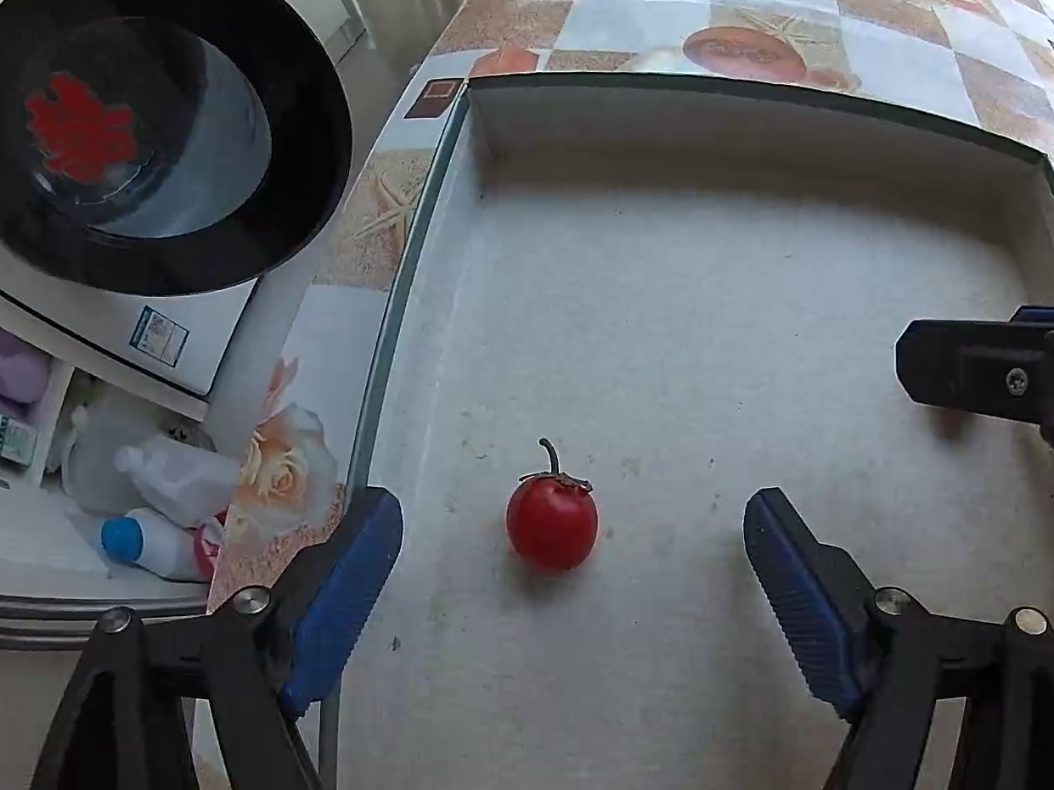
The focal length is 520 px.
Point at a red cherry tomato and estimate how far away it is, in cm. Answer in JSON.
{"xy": [549, 514], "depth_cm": 11.5}
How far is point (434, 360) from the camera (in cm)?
15.2
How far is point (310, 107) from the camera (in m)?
0.394
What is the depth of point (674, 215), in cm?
16.1
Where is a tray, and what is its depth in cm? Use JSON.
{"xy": [677, 281], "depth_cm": 15.2}
